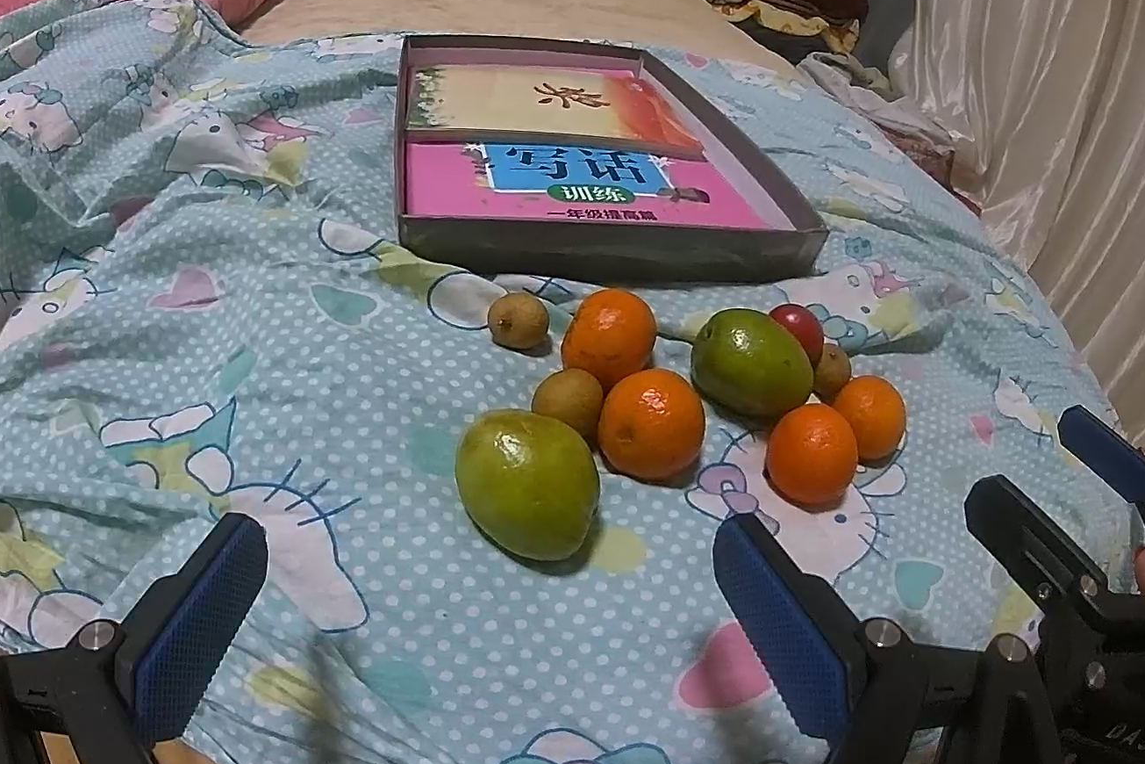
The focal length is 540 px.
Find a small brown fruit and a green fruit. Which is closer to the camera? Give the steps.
Small brown fruit: pixel (517, 320), depth ≈ 21.2 cm
Green fruit: pixel (526, 475), depth ≈ 15.1 cm
Compare the depths: 15.1 < 21.2
Closer to the camera: green fruit
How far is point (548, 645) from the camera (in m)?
0.143
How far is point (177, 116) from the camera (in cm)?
34.3
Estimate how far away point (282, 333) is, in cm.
19.1
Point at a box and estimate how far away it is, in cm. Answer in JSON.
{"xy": [541, 158], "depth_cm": 32.0}
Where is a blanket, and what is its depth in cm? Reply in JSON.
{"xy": [112, 297], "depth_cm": 20.2}
